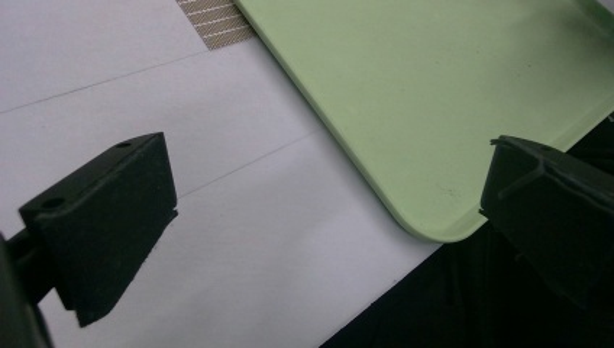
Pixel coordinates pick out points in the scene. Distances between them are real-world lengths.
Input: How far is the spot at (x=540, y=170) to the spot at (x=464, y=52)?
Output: 254 millimetres.
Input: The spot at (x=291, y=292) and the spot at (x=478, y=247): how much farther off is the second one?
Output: 35 millimetres.
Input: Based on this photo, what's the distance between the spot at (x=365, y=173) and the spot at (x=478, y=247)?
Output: 87 millimetres.
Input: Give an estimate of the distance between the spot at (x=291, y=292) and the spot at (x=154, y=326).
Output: 68 millimetres.
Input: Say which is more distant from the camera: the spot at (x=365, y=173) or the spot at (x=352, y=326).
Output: The spot at (x=365, y=173).
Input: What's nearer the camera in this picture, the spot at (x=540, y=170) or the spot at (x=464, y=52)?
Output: The spot at (x=540, y=170).
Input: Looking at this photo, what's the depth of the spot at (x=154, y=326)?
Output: 148 millimetres.
